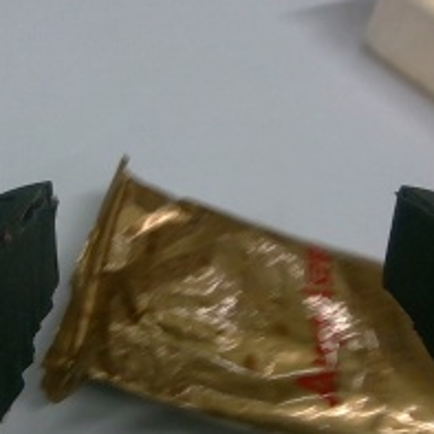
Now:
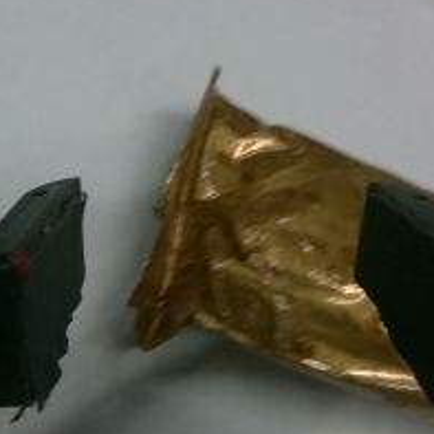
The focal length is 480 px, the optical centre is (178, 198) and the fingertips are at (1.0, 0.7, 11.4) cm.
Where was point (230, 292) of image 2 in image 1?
[122, 349]
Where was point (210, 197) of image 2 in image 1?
[117, 267]
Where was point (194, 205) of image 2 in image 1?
[106, 275]
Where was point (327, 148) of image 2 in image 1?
[222, 216]
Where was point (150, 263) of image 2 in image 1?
[61, 329]
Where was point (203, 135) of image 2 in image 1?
[115, 214]
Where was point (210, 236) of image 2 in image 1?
[113, 302]
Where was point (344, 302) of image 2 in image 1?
[221, 350]
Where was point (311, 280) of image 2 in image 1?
[193, 333]
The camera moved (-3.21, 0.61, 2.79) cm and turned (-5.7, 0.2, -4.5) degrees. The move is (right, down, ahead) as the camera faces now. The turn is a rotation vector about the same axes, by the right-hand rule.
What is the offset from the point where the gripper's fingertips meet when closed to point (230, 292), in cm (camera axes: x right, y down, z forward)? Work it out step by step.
Match in image 1: (122, 349)
Lens distortion: small
Without the rotation = (122, 349) rotated by (5.7, -0.2, 4.5) degrees = (112, 293)
Disparity in x = 112 − 230 = -118 px
Pixels from centre = 112 − 178 = -66 px
Depth = (focal length × move right − pixels from centre × move ahead) / disparity = (480 × (-3.21) − (-66) × 2.79) / (-118) = (-1540.8 − (-184.14)) / (-118) = -1356.66 / (-118) = 11.5 cm
Right of the camera = (x − centre x) × depth / focal length = (230 − 178) × 11.5 / 480 = 1.2 cm
Down from the camera = (y − centre y) × depth / focal length = (292 − 198) × 11.5 / 480 = 2.3 cm
From the fingertips = (right, down, depth) − fingertips = (1.2, 2.3, 11.5) − (1.0, 0.7, 11.4) = (0.2, 1.6, 0.1) cm
Between the fingers? maybe
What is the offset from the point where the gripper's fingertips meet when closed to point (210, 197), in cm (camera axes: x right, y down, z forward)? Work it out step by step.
Match in image 1: (117, 267)
Lens distortion: small
Without the rotation = (117, 267) rotated by (5.7, -0.2, 4.5) degrees = (113, 214)
Disparity in x = 113 − 210 = -97 px
Pixels from centre = 113 − 178 = -65 px
Depth = (focal length × move right − pixels from centre × move ahead) / disparity = (480 × (-3.21) − (-65) × 2.79) / (-97) = (-1540.8 − (-181.35)) / (-97) = -1359.45 / (-97) = 14.0 cm
Right of the camera = (x − centre x) × depth / focal length = (210 − 178) × 14.0 / 480 = 0.9 cm
Down from the camera = (y − centre y) × depth / focal length = (197 − 198) × 14.0 / 480 = 0.0 cm
From the fingertips = (right, down, depth) − fingertips = (0.9, 0.0, 14.0) − (1.0, 0.7, 11.4) = (-0.1, -0.7, 2.6) cm
Between the fingers? no
